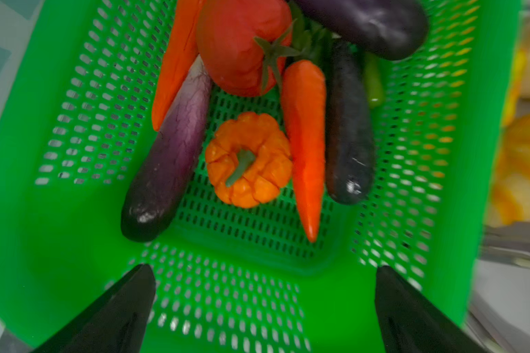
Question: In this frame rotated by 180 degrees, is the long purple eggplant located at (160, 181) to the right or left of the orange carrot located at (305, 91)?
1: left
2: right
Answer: 2

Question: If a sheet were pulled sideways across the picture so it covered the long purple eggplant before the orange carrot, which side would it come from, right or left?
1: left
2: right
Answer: 1

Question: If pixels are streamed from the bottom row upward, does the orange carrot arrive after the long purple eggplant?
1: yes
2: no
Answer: 1

